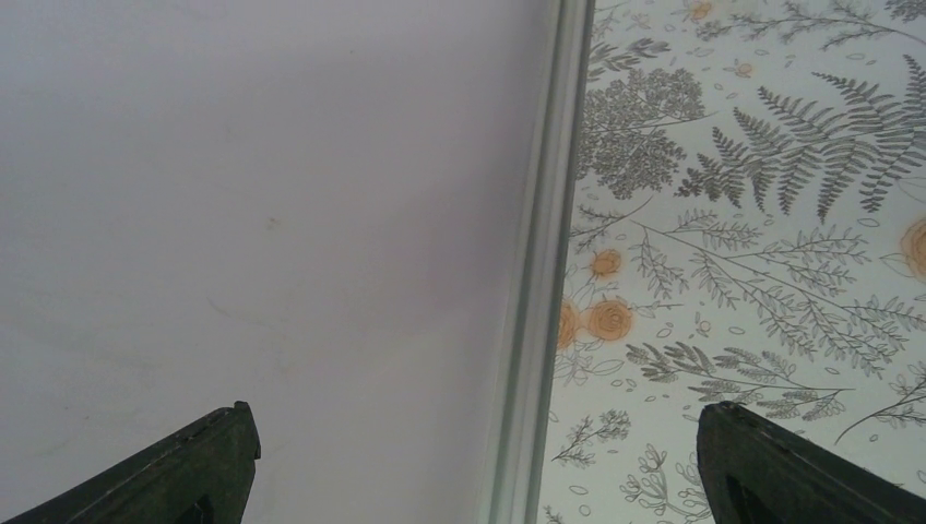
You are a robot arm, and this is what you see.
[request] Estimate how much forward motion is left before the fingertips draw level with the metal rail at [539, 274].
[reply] About 26.1 cm along the axis.
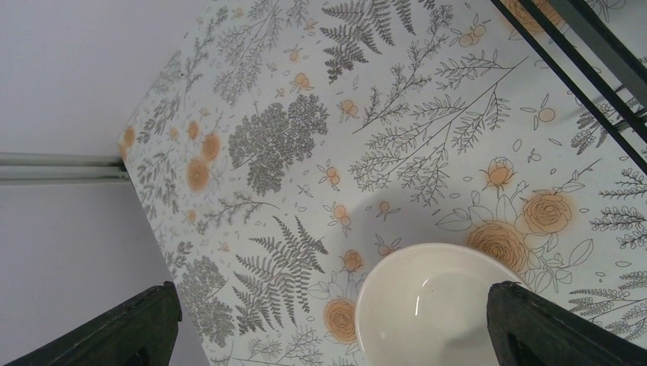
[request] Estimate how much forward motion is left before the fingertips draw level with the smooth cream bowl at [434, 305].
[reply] About 11.4 cm along the axis.
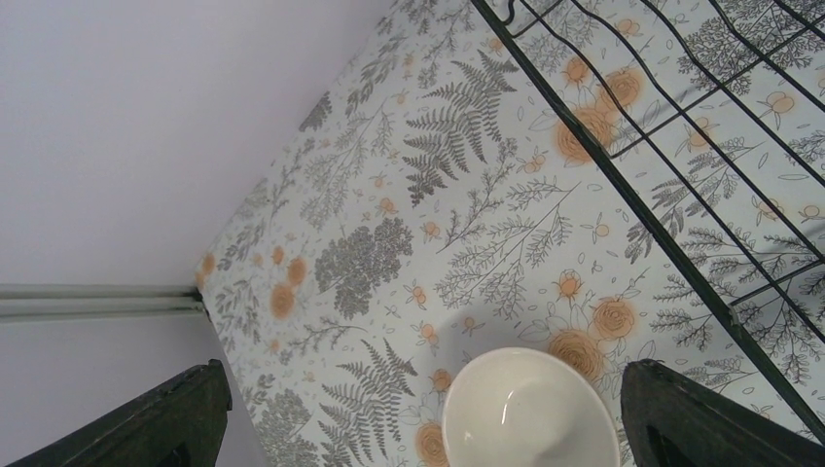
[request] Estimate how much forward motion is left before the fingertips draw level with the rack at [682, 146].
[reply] About 22.3 cm along the axis.
